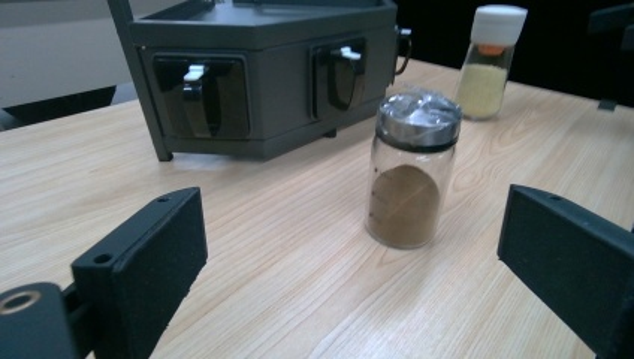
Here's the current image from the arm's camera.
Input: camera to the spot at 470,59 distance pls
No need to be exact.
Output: About 0.47m
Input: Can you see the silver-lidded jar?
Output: Yes
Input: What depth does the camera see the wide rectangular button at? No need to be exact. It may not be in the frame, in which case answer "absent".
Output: absent
